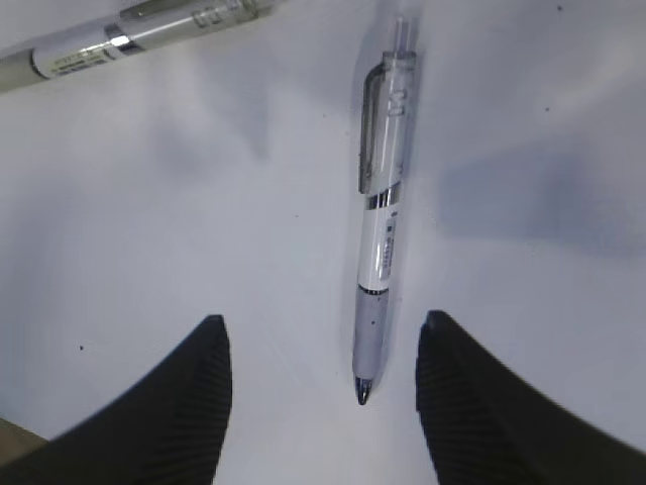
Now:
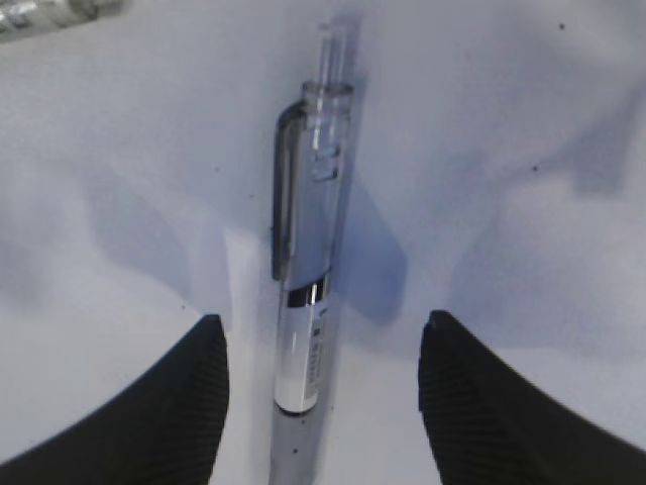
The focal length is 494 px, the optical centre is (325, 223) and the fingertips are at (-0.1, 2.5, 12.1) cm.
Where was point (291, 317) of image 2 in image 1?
[371, 217]
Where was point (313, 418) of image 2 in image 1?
[386, 297]
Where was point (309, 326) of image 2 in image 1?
[384, 224]
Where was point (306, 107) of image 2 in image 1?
[385, 66]
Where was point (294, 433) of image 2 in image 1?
[372, 308]
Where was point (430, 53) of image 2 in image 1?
[470, 26]
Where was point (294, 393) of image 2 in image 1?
[372, 275]
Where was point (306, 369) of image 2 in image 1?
[381, 257]
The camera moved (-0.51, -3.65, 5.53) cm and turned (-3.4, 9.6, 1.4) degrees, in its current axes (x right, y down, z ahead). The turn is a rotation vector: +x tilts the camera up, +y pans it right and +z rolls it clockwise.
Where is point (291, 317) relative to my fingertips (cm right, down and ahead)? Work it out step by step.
Same point in image 1: (371, 217)
Lens distortion: small
With the camera's turn undone = (371, 217) rotated by (3.4, -9.6, -1.4) degrees = (288, 187)
Disparity in y = 187 - 317 = -130 px
Pixels from centre = 187 - 223 = -36 px
Depth = (focal length · move down - pixels from centre · move ahead) / disparity = (494 · (-3.65) - (-36) · 5.53) / (-130) = (-1803.1 - (-199.08)) / (-130) = -1604.02 / (-130) = 12.3 cm
Right of the camera = (x - centre x) · depth / focal length = (291 - 325) · 12.3 / 494 = -0.8 cm
Down from the camera = (y - centre y) · depth / focal length = (317 - 223) · 12.3 / 494 = 2.3 cm
From the fingertips = (right, down, depth) - fingertips = (-0.8, 2.3, 12.3) - (-0.1, 2.5, 12.1) = (-0.7, -0.2, 0.2) cm
If I closed now, would that point be between the fingertips? yes
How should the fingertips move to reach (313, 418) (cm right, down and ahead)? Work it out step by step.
Same point in image 1: (386, 297)
Lens distortion: small
With the camera's turn undone = (386, 297) rotated by (3.4, -9.6, -1.4) degrees = (304, 266)
Disparity in y = 266 - 418 = -152 px
Pixels from centre = 266 - 223 = 43 px
Depth = (focal length · move down - pixels from centre · move ahead) / disparity = (494 · (-3.65) - 43 · 5.53) / (-152) = (-1803.1 - 237.79) / (-152) = -2040.89 / (-152) = 13.4 cm
Right of the camera = (x - centre x) · depth / focal length = (313 - 325) · 13.4 / 494 = -0.3 cm
Down from the camera = (y - centre y) · depth / focal length = (418 - 223) · 13.4 / 494 = 5.3 cm
From the fingertips = (right, down, depth) - fingertips = (-0.3, 5.3, 13.4) - (-0.1, 2.5, 12.1) = (-0.2, 2.8, 1.3) cm
If I closed now, would that point be between the fingertips? no
